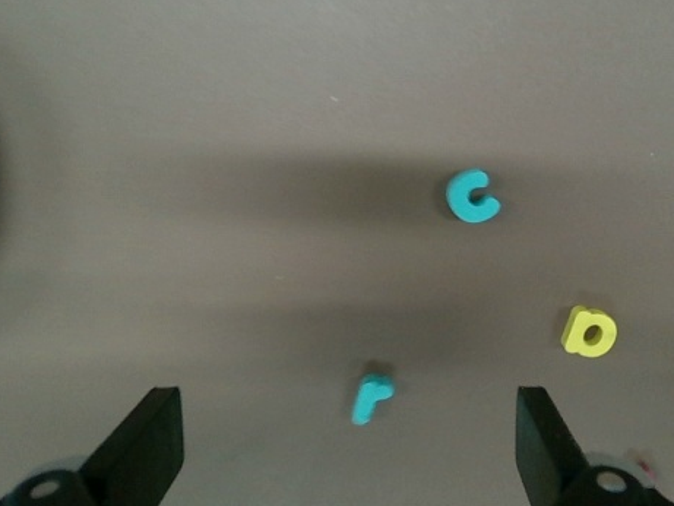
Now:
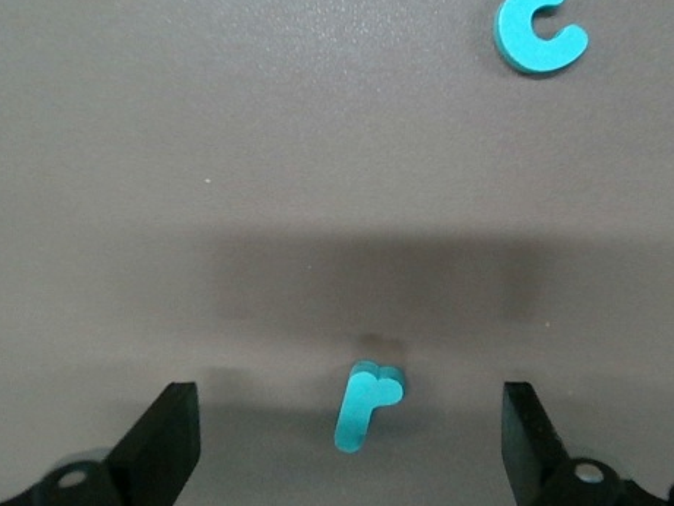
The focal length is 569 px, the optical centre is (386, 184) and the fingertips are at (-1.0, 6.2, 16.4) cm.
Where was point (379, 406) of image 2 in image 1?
[379, 399]
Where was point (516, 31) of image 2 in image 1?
[460, 200]
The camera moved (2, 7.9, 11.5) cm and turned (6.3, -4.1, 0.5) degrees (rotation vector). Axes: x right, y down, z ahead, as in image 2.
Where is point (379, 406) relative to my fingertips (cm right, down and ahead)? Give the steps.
Same point in image 1: (379, 399)
Lens distortion: small
Corrected for the turn = (379, 399) rotated by (-6.3, 4.1, -0.5) degrees = (423, 474)
Disparity in y = 474 - 406 = 68 px
Pixels from centre = 474 - 184 = 290 px
Depth = (focal length · move down - pixels from centre · move ahead) / disparity = (569 · 7.9 - 290 · 11.5) / 68 = (4495.1 - 3335) / 68 = 1160.1 / 68 = 17.1 cm
Right of the camera = (x - centre x) · depth / focal length = (379 - 386) · 17.1 / 569 = -0.2 cm
Down from the camera = (y - centre y) · depth / focal length = (406 - 184) · 17.1 / 569 = 6.7 cm
From the fingertips = (right, down, depth) - fingertips = (-0.2, 6.7, 17.1) - (-1.0, 6.2, 16.4) = (0.8, 0.5, 0.7) cm
If I closed now, would that point be between the fingertips? maybe
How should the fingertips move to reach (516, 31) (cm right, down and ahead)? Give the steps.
Same point in image 1: (460, 200)
Lens distortion: small
Corrected for the turn = (460, 200) rotated by (-6.3, 4.1, -0.5) degrees = (503, 263)
Disparity in y = 263 - 31 = 232 px
Pixels from centre = 263 - 184 = 79 px
Depth = (focal length · move down - pixels from centre · move ahead) / disparity = (569 · 7.9 - 79 · 11.5) / 232 = (4495.1 - 908.5) / 232 = 3586.6 / 232 = 15.5 cm
Right of the camera = (x - centre x) · depth / focal length = (516 - 386) · 15.5 / 569 = 3.5 cm
Down from the camera = (y - centre y) · depth / focal length = (31 - 184) · 15.5 / 569 = -4.2 cm
From the fingertips = (right, down, depth) - fingertips = (3.5, -4.2, 15.5) - (-1.0, 6.2, 16.4) = (4.5, -10.4, -0.9) cm
If I closed now, would that point be between the fingertips? no
